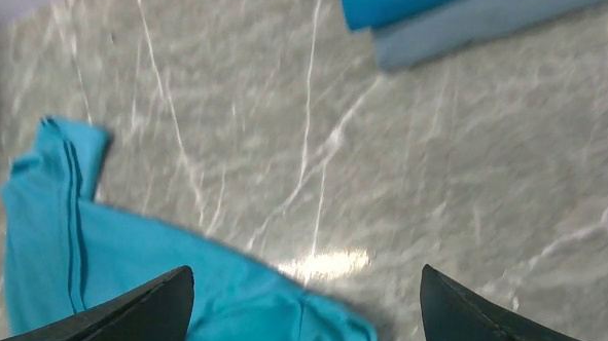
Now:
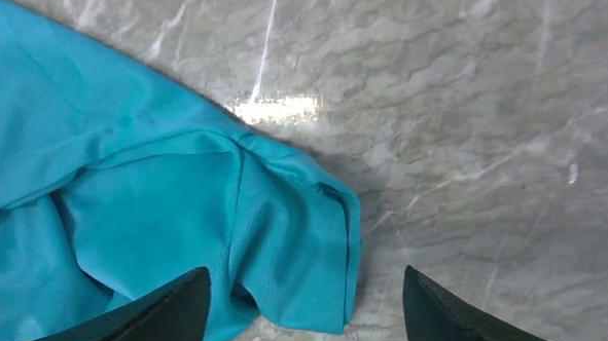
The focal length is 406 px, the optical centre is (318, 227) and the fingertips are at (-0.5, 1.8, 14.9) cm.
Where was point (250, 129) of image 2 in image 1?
[306, 291]
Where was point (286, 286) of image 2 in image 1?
out of view
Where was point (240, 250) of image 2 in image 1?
out of view
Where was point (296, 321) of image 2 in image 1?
out of view
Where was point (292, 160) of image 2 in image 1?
[332, 307]
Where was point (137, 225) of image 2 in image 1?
out of view
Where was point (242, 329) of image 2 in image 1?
out of view
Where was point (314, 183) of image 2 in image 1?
[345, 320]
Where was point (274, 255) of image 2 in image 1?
out of view
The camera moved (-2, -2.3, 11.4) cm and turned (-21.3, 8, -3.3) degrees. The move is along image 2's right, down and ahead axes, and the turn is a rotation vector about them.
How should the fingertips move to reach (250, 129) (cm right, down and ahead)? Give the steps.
In image 1: (306, 291)
Lens distortion: small
With the camera's turn undone = (306, 291) rotated by (21.3, -8, 3.3) degrees = (248, 135)
Parallax in y = 135 - 129 = 6 px, too small to triangulate
Depth: about 20.8 cm
Right of the camera = (x - centre x) * depth / focal length = (250 - 318) * 20.8 / 406 = -3.5 cm
Down from the camera = (y - centre y) * depth / focal length = (129 - 227) * 20.8 / 406 = -5.0 cm
From the fingertips = (right, down, depth) - fingertips = (-3.5, -5.0, 20.8) - (-0.5, 1.8, 14.9) = (-3.0, -6.8, 5.9) cm
Would the fingertips close on that exact spot? no
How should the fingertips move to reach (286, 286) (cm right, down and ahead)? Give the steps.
In image 1: out of view, so can't triangulate
Depth: about 19.6 cm
Right of the camera = (x - centre x) * depth / focal length = (286 - 318) * 19.6 / 406 = -1.5 cm
Down from the camera = (y - centre y) * depth / focal length = (286 - 227) * 19.6 / 406 = 2.8 cm
From the fingertips = (right, down, depth) - fingertips = (-1.5, 2.8, 19.6) - (-0.5, 1.8, 14.9) = (-1.0, 1.0, 4.7) cm
Would the fingertips close on that exact spot? no
